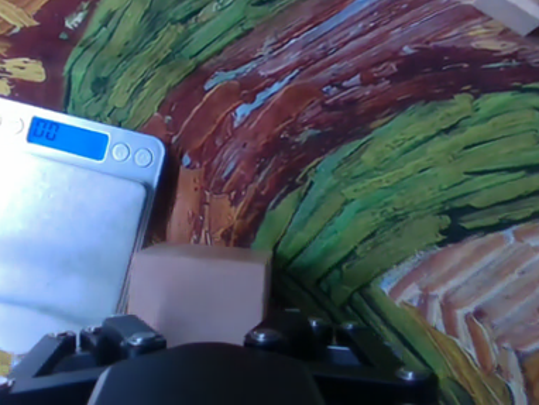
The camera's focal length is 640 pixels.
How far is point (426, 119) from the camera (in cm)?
31.1
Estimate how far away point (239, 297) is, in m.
0.26
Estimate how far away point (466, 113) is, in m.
0.31
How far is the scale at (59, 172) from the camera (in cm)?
32.3
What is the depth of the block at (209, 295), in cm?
26.9
